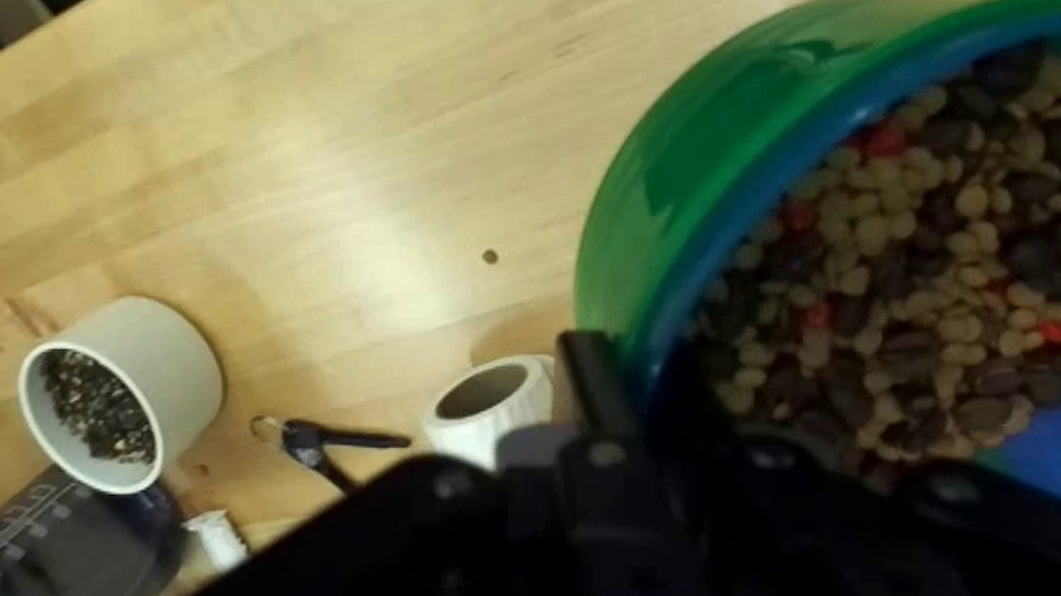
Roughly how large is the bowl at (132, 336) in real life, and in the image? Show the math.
Real size ≈ 9.5 cm
Opposite edges: (51, 458), (187, 322)
Apparent size = √((187 − 51)² + (458 − 322)²) = 192 px
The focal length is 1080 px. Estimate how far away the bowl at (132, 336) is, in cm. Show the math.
Distance from the camera = focal length × real size ÷ apparent size = 1080 × 9.5 ÷ 192 = 53.4 cm
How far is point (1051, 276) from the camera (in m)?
0.21
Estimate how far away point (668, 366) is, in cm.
15.4
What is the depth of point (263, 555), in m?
0.11
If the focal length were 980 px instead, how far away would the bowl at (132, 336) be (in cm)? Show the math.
Distance from the camera = focal length × real size ÷ apparent size = 980 × 9.5 ÷ 192 = 48.5 cm
